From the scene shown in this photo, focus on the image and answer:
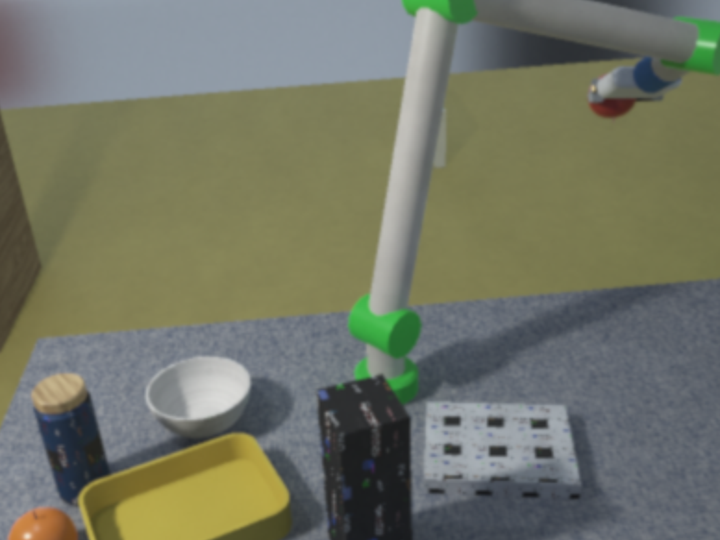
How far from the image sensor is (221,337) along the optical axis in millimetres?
1227

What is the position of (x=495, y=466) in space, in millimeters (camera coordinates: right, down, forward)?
(150, 220, 932)

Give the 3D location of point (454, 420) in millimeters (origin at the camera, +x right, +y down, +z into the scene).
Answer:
(113, 182, 1004)

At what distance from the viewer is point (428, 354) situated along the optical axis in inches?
46.00

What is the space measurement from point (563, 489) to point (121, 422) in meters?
0.552

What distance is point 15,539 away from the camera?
821mm

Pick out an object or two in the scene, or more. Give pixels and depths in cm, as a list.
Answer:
- jar (69,433): 87.9 cm
- tray (184,515): 91.1 cm
- bowl (198,396): 108.5 cm

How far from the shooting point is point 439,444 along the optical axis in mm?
968

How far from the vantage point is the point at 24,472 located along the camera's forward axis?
985mm

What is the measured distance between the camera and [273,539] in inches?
34.34

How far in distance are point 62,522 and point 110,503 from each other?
0.305ft

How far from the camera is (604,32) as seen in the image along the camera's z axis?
98.8 centimetres

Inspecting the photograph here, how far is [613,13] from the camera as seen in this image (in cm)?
98.7
